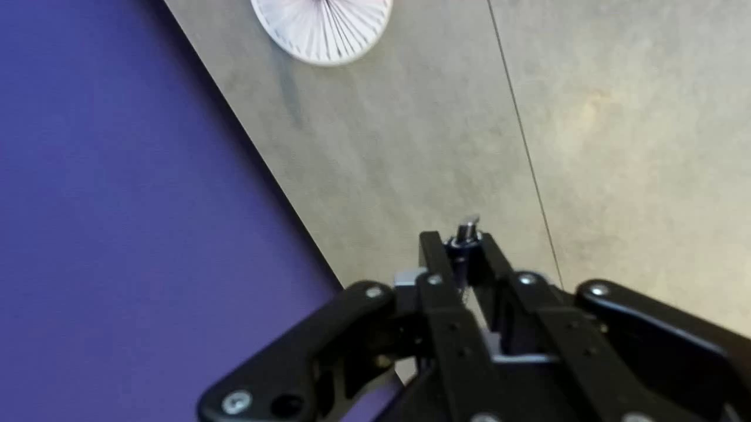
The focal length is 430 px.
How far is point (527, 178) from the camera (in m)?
0.385
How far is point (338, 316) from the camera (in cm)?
10.8
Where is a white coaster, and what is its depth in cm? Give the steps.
Position in the image: (327, 31)
Opposite edges: (268, 33), (382, 33)
Span in the image = 382 - 268 = 114 px
Actual span ≈ 8.7 cm
Distance from the camera = focal length · actual span / span in the image = 430 · 8.7 / 114 = 32.8 cm
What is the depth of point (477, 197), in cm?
39.9
